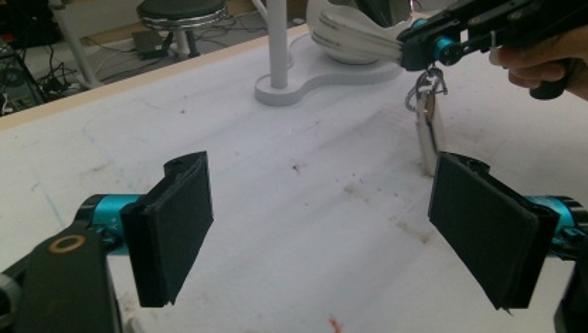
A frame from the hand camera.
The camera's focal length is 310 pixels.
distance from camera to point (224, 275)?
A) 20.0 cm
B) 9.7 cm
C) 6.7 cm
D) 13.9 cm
A
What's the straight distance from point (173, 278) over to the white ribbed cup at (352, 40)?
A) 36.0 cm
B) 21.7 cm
A
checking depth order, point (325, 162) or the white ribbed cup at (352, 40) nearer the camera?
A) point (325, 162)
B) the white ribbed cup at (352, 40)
A
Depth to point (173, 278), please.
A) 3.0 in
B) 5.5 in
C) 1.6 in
A
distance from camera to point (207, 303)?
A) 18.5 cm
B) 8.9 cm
A
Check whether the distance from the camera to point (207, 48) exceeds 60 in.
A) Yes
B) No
A
